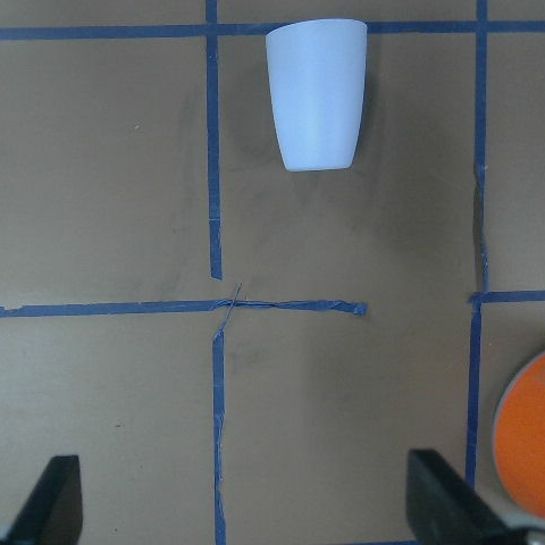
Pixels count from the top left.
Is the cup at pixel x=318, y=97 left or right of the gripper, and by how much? The lateral shift required before the jaws line up with the cup at pixel x=318, y=97 is 0.074 meters right.
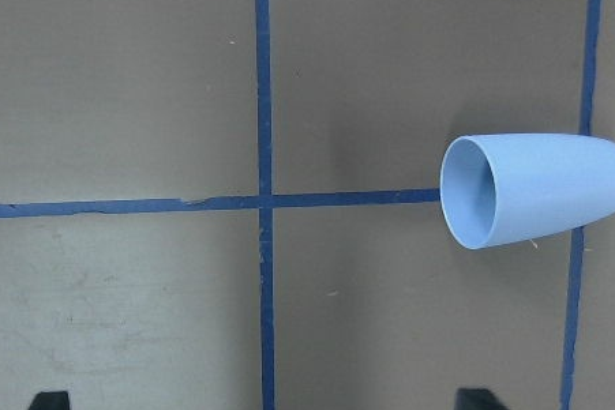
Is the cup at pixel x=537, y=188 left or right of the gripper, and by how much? The lateral shift required before the jaws line up with the cup at pixel x=537, y=188 is 0.189 meters right.
